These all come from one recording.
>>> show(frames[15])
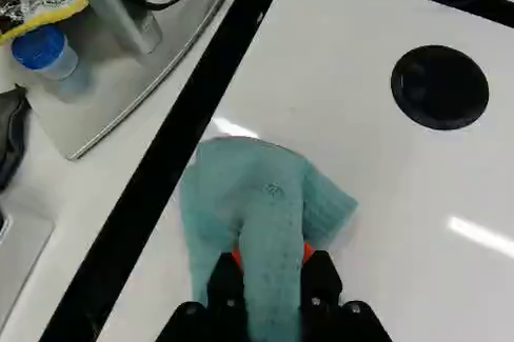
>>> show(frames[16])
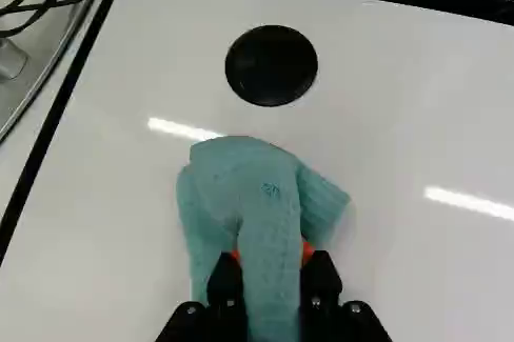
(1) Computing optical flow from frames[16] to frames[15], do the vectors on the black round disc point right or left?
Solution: right
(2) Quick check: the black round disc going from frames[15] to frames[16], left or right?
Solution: left
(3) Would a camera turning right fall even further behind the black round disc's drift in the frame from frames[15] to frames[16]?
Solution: yes
